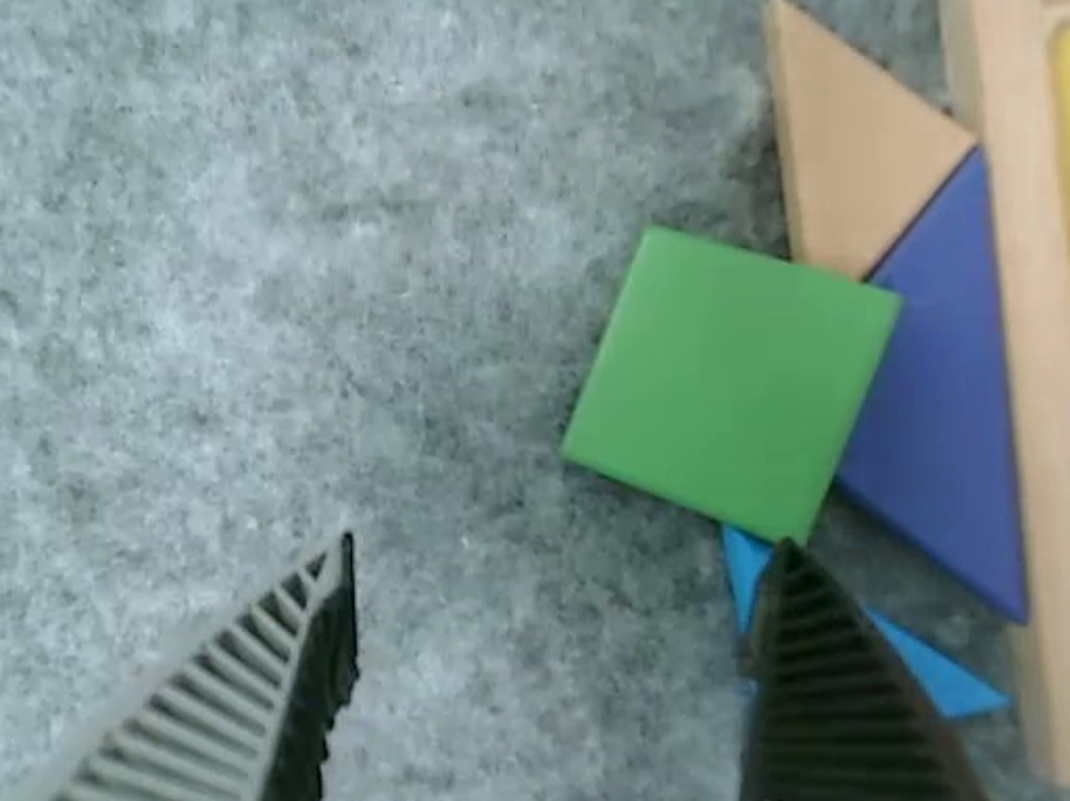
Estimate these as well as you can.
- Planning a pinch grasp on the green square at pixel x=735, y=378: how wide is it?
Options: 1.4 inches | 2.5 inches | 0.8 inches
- 1.4 inches
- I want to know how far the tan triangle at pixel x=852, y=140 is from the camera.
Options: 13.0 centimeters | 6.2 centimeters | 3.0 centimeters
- 13.0 centimeters
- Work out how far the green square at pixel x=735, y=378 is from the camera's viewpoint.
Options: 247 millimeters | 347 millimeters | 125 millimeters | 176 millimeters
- 125 millimeters
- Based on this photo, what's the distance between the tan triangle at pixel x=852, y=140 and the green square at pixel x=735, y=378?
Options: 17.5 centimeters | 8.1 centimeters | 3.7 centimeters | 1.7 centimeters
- 3.7 centimeters
